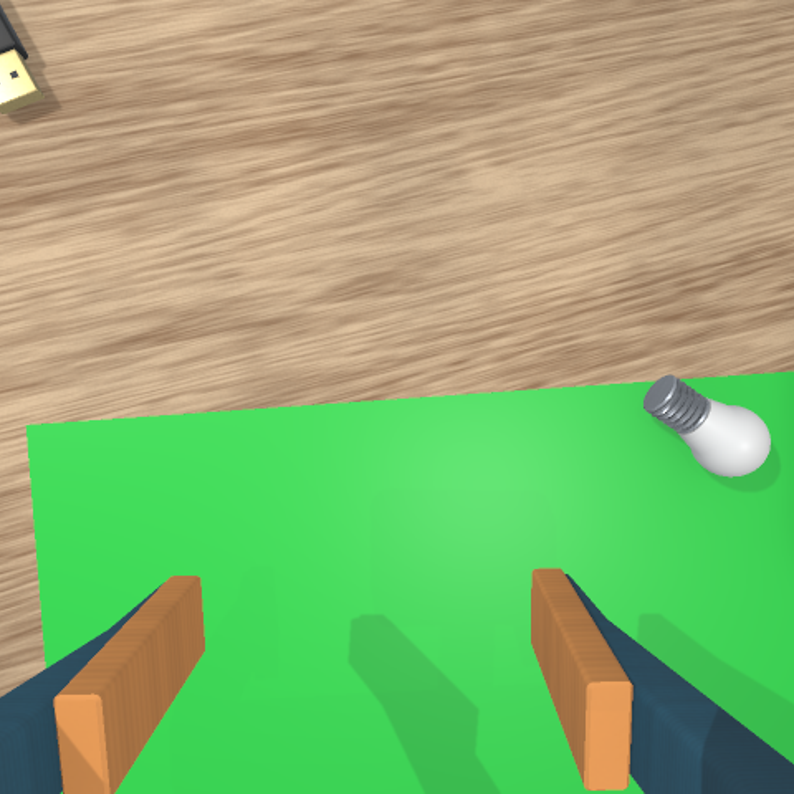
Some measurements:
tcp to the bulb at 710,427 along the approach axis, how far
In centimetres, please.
5.4 centimetres.
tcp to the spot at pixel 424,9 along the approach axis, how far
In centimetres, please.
7.7 centimetres.
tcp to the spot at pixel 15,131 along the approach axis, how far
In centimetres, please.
5.7 centimetres.
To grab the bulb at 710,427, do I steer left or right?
Right.
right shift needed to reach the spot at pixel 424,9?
Yes.
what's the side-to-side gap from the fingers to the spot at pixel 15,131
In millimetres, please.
Left 100 millimetres.
